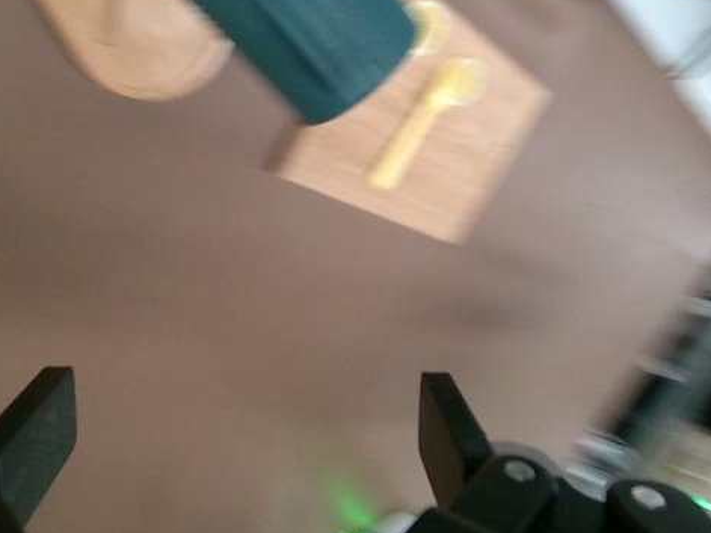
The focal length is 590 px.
Q: How far off are the gripper fingertips from the cup?
A: 14.9 cm
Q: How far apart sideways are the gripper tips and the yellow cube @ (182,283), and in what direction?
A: no yellow cube in this image
